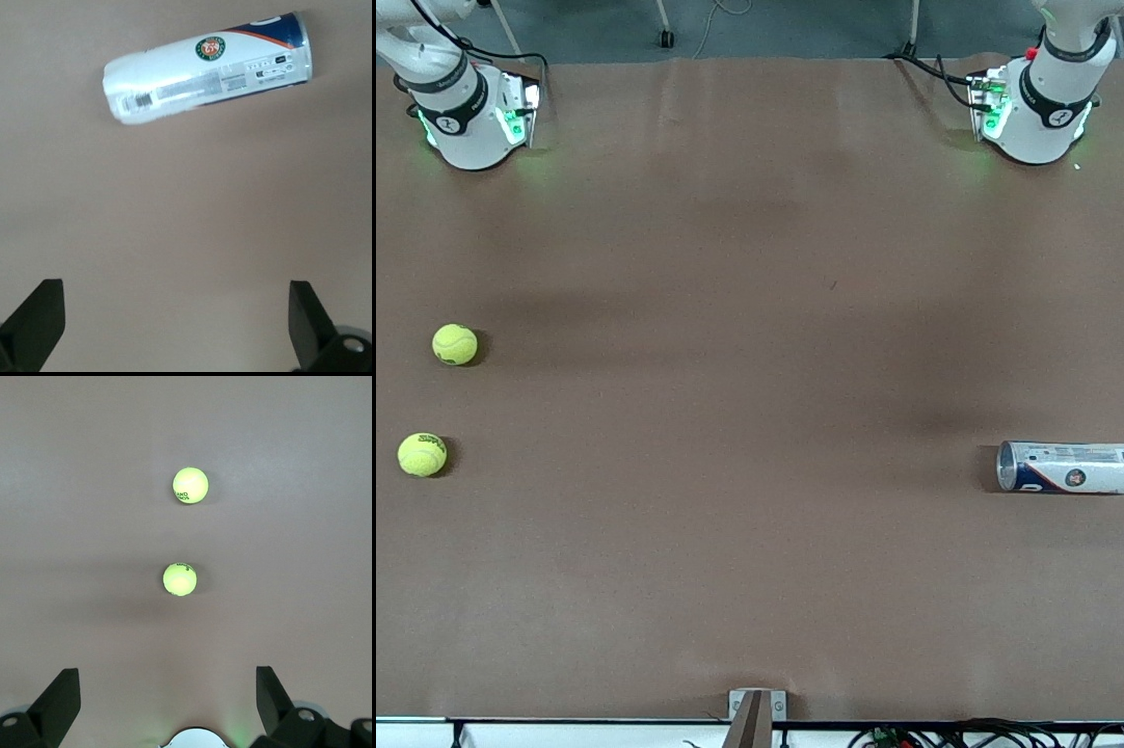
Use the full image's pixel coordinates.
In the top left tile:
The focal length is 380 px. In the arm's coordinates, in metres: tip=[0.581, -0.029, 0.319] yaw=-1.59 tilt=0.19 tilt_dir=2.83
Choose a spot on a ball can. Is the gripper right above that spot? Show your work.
Ball can: at (207, 80)
Where the gripper would land: (205, 139)
Offset right in the image ≈ 0.007 m
Offset up in the image ≈ 0.077 m
Image right, in the arm's axes = (cos(yaw), sin(yaw)) = (cos(-1.59), sin(-1.59)) = (-0.019, -1.000)
Image up, in the arm's axes = (-sin(yaw), cos(yaw)) = (1.000, -0.019)
Move = offset right × image right + offset up × image up = 0.007 × (-0.019, -1.000) + 0.077 × (1.000, -0.019) = (0.077, -0.008) m
New position = tip + move = (0.581, -0.029) + (0.077, -0.008) = (0.658, -0.037) m
Distance to move = √(0.077² + (-0.008)²) = 0.077 m
Lined up (within 0.02 m)? 0.077 ≥ 0.02, so no
